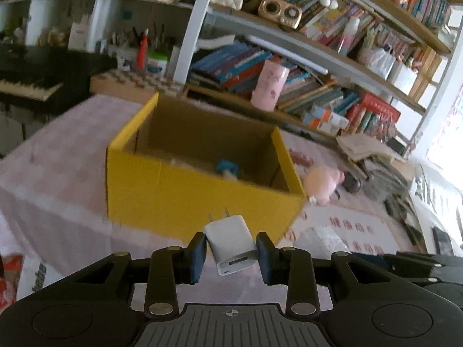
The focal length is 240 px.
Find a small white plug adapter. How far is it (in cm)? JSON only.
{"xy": [231, 244], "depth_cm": 13.4}
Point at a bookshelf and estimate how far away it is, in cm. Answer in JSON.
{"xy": [297, 62], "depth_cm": 77.2}
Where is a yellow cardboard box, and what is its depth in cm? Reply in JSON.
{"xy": [180, 195], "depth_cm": 27.2}
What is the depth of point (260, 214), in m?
0.291
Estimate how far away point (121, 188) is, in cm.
26.5
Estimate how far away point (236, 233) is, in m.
0.140
